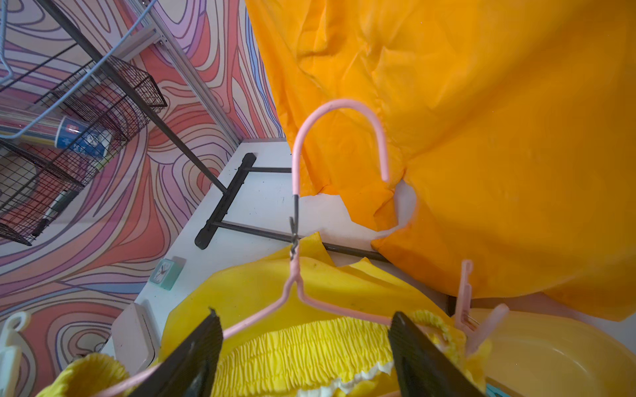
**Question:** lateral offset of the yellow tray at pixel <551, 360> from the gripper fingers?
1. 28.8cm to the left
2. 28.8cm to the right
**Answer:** 2

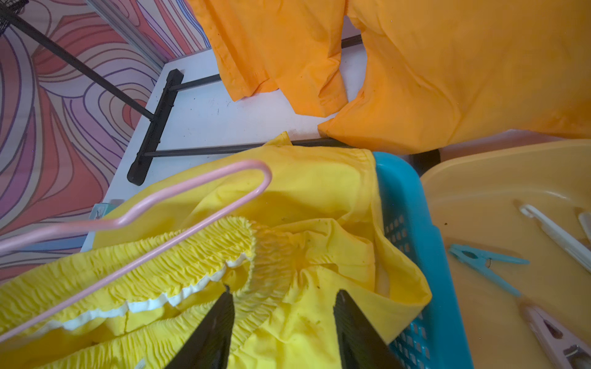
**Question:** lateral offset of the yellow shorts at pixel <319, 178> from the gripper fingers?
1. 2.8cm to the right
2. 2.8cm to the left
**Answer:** 1

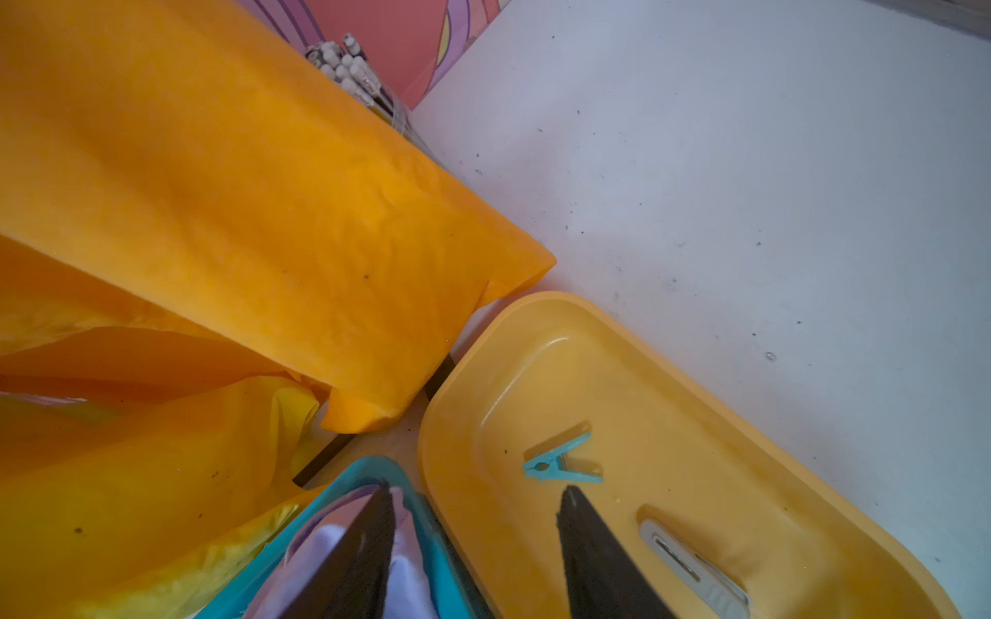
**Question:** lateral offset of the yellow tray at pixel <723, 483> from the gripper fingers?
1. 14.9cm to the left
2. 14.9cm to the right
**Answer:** 2

